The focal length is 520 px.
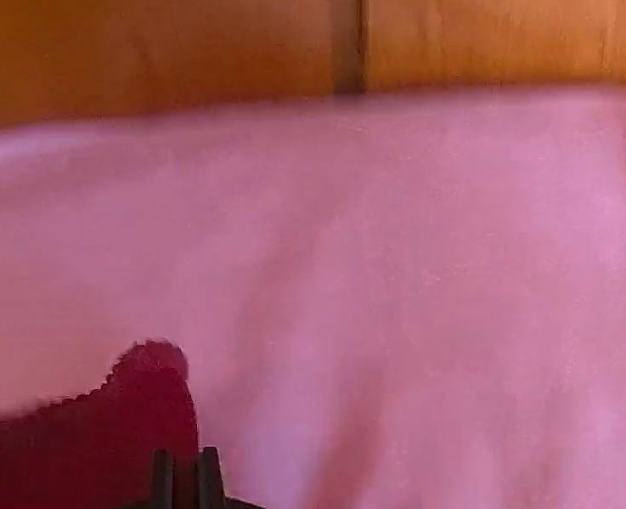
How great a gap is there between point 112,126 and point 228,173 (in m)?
0.101

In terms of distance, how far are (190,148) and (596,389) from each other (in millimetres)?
239

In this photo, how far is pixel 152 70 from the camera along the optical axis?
33.5 cm

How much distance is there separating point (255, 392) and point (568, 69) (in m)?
0.421

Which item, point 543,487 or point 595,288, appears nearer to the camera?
point 543,487

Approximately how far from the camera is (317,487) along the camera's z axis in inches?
6.25

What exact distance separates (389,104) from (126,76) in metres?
0.176

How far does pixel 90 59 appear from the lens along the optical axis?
31.3 cm

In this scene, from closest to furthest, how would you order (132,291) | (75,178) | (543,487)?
(543,487), (132,291), (75,178)

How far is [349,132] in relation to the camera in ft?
0.999

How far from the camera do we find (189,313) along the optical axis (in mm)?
208

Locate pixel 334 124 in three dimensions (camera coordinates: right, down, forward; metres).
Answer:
(0.015, -0.077, 0.309)

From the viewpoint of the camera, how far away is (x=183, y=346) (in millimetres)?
195

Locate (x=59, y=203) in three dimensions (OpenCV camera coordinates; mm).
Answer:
(-133, -31, 259)

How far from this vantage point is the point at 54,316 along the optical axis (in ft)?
0.681

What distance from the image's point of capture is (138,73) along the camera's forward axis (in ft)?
1.094

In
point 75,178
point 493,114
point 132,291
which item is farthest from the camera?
point 493,114

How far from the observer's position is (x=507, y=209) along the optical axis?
0.268 meters

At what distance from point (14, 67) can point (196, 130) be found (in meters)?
0.136

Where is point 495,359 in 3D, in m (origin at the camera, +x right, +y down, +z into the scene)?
(0.075, 0.039, 0.201)

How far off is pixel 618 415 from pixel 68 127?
35.8cm

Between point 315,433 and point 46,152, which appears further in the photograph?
point 46,152

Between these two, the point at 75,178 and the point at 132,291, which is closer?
the point at 132,291
